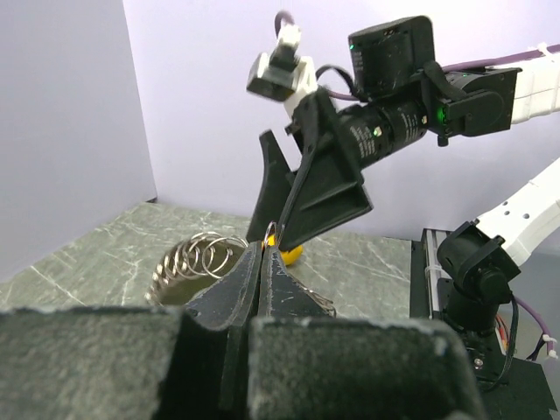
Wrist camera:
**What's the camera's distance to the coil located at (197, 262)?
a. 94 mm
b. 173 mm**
b

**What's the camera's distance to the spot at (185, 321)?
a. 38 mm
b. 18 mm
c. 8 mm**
a

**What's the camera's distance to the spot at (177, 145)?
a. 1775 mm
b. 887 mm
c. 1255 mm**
b

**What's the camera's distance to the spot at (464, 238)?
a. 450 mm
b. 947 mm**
a

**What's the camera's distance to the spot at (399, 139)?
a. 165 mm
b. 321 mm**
b

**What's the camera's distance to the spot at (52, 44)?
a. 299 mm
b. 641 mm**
b

